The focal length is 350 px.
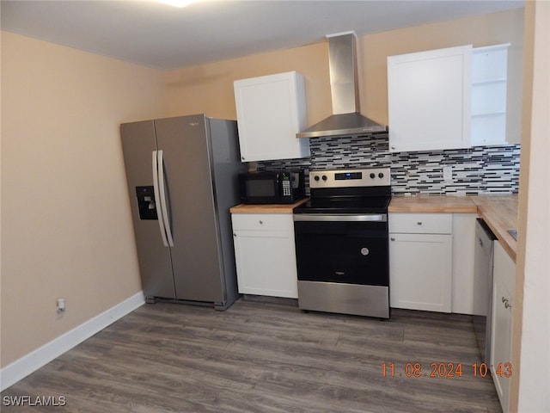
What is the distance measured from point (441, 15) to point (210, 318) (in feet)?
9.73

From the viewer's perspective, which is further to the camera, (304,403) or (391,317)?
(391,317)

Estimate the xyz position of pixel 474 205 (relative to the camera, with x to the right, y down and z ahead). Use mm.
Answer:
(1364, -9, 2396)

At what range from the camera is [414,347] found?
2309mm

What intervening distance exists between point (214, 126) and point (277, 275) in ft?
4.49

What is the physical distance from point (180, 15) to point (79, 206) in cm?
160

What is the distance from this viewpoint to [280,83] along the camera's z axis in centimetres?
295

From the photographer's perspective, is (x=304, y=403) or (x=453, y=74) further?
(x=453, y=74)

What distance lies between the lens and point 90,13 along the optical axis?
2.12 metres

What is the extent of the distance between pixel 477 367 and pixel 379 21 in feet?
8.02

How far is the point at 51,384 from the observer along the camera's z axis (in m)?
2.22

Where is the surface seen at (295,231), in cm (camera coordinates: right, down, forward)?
(16, 20, 279)

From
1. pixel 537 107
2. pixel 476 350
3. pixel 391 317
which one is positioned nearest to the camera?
pixel 537 107

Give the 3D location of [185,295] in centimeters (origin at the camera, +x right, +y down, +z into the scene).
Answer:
(-81, 80, 317)

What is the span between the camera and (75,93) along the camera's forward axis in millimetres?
2713

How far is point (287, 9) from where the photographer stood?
7.49ft

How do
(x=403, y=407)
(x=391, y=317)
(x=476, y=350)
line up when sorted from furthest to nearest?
(x=391, y=317), (x=476, y=350), (x=403, y=407)

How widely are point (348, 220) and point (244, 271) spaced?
1.09 meters

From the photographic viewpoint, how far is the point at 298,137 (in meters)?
2.88

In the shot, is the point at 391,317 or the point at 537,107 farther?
the point at 391,317

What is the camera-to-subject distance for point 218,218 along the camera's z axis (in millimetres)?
2971

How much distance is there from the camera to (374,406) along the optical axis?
1834 mm

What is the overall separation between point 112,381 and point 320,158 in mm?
2377
